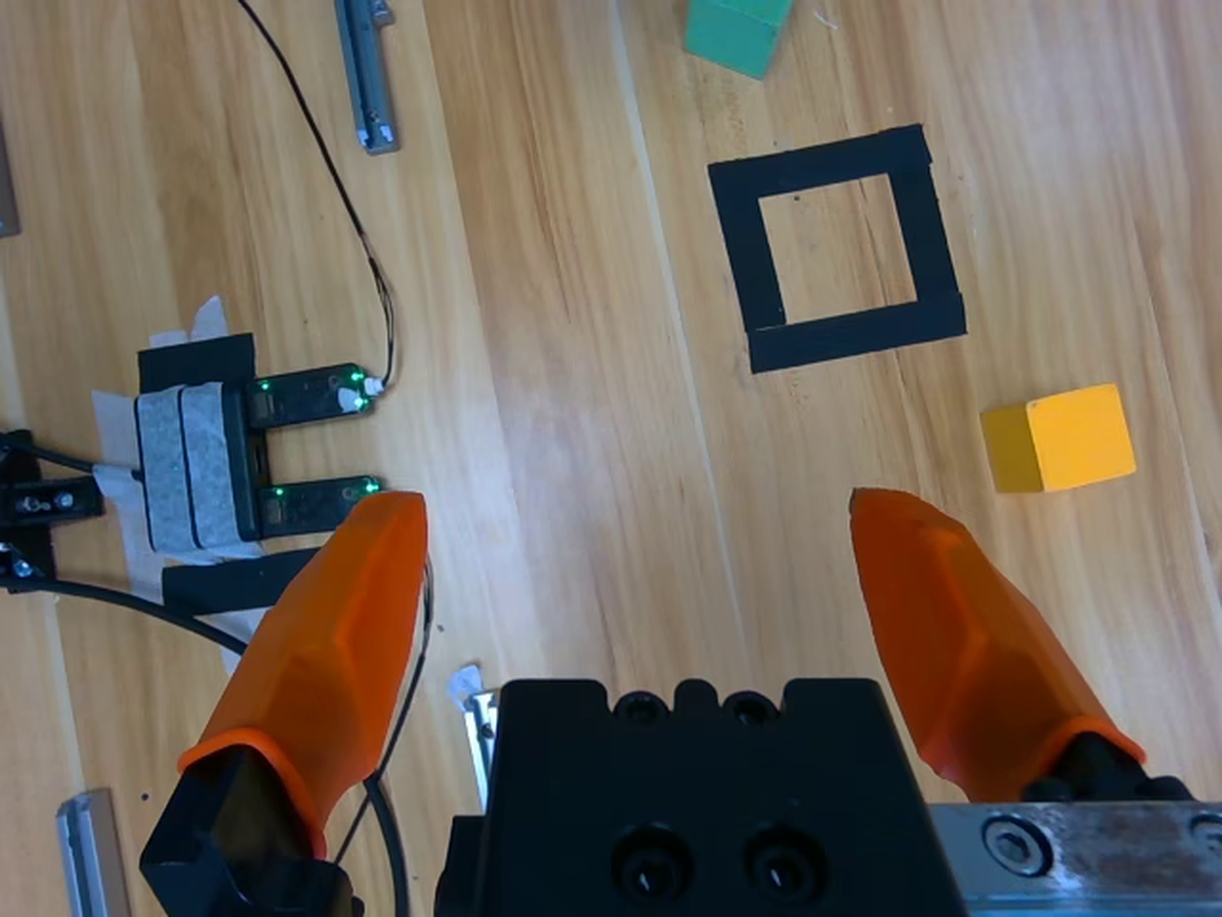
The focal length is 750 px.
Question: Width of the yellow cube seen at (1066, 440) please. Answer in cm.
Answer: Around 3.8 cm

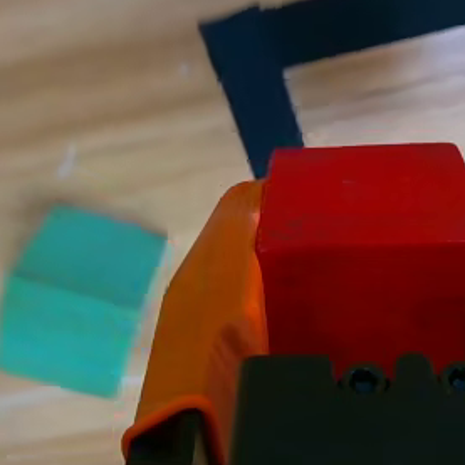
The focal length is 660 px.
Question: Width of the green cube please. Answer in cm.
Answer: Around 4.0 cm

